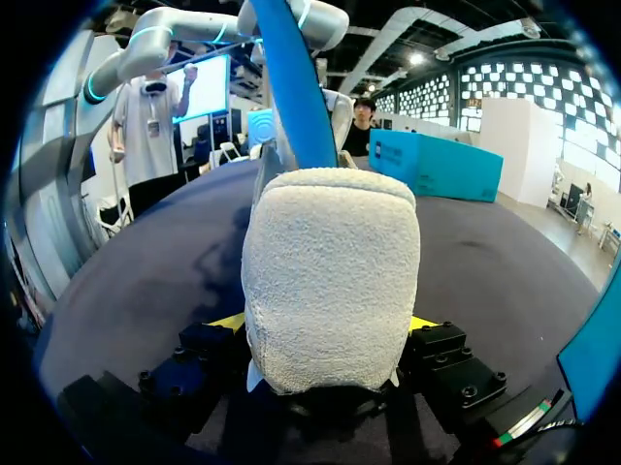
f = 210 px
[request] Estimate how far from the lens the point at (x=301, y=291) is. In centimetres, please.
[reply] From the lens, the point at (x=301, y=291) is about 6.2 centimetres away.
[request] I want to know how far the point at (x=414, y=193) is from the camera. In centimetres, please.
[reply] Looking through the camera, the point at (x=414, y=193) is about 41.1 centimetres away.
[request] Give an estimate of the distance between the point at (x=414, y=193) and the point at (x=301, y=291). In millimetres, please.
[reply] Measured point to point, the point at (x=414, y=193) and the point at (x=301, y=291) are 422 millimetres apart.
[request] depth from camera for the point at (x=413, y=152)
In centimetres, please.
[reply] The distance from the camera to the point at (x=413, y=152) is 38.5 centimetres.
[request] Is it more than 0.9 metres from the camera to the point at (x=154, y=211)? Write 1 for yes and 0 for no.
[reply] 0
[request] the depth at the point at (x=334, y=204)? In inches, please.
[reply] The z-distance from the camera to the point at (x=334, y=204) is 2.4 inches.
